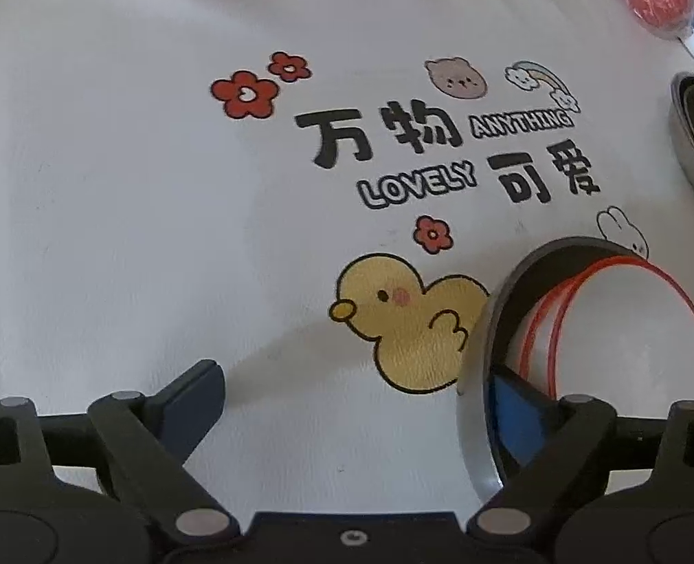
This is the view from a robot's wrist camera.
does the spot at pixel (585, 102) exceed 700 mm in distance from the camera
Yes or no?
no
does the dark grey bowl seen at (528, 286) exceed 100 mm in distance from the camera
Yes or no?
yes
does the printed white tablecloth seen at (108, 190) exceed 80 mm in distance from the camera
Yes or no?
yes
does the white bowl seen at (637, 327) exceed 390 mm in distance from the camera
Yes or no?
no
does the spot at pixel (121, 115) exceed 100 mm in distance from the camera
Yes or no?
yes
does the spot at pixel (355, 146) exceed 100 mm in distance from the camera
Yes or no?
yes
